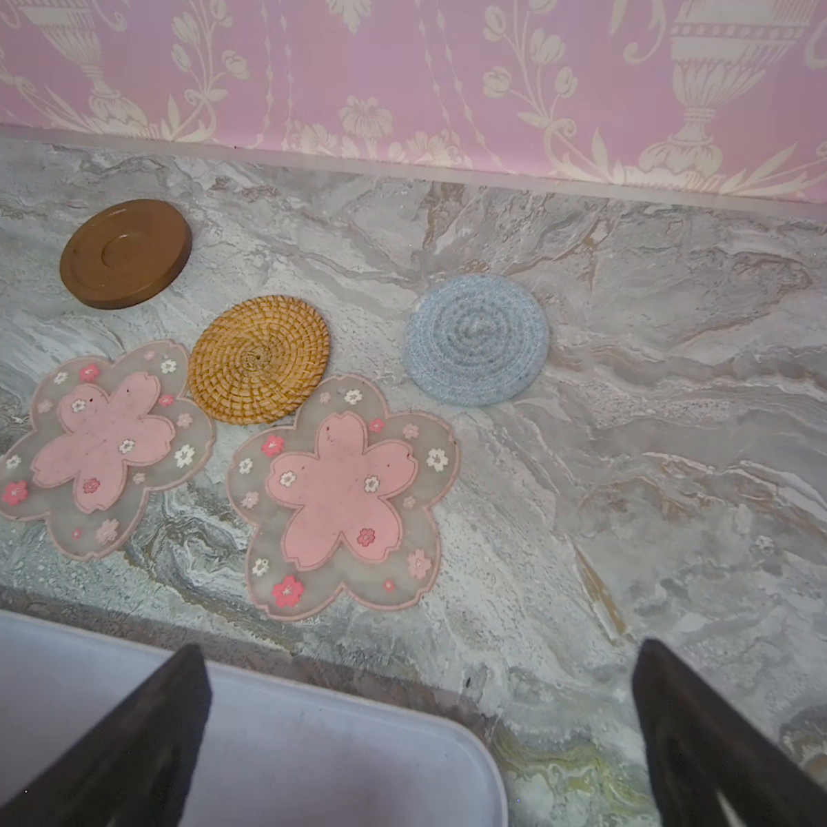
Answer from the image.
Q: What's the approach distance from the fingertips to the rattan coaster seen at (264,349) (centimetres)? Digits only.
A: 27.0
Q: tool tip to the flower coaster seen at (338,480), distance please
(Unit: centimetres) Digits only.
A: 21.7
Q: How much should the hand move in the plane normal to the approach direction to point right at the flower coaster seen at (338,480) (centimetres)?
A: left by 5.2 and down by 9.0
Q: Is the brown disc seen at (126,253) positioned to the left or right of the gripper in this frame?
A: left
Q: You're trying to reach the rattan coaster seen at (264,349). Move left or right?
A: left
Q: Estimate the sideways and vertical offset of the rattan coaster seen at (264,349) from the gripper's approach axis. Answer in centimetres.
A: left by 11.6 and down by 3.3
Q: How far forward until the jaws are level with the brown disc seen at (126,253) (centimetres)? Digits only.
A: 35.2
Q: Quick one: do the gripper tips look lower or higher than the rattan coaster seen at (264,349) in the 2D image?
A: lower
